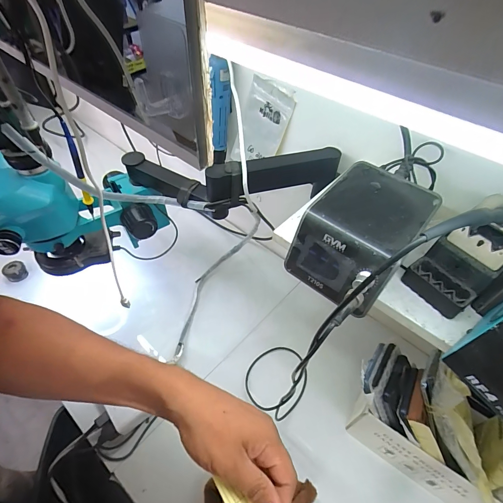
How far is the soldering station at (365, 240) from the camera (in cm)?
29.7
